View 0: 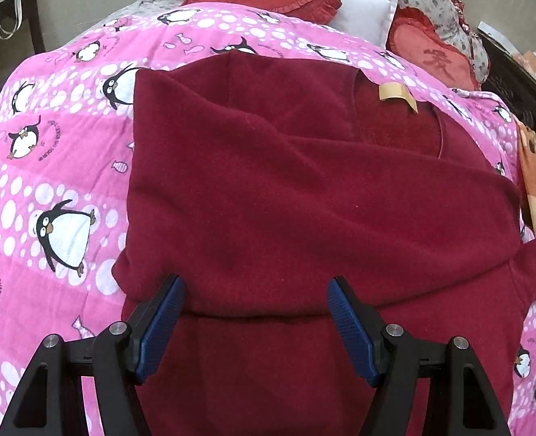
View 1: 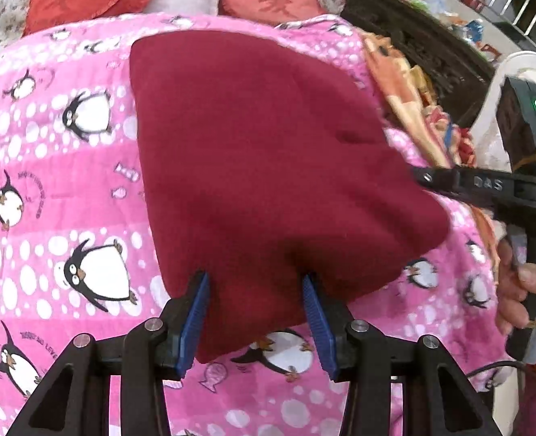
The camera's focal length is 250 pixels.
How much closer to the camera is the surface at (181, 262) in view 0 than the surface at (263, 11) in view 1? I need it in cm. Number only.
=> 44.2
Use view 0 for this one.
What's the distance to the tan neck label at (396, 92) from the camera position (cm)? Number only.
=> 18.2
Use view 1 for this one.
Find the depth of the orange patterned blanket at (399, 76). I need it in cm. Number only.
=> 37.5
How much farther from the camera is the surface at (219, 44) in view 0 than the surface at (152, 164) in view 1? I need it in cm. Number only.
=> 7.3
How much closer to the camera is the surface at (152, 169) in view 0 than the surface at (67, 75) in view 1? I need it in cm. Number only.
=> 3.1
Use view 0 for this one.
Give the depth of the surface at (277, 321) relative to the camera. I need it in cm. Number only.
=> 12.7
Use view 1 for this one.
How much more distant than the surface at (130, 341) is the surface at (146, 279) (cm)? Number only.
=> 8.3
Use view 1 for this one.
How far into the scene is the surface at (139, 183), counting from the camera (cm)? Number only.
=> 17.3
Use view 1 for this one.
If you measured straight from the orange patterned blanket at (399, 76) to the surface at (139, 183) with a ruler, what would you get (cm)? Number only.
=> 47.7
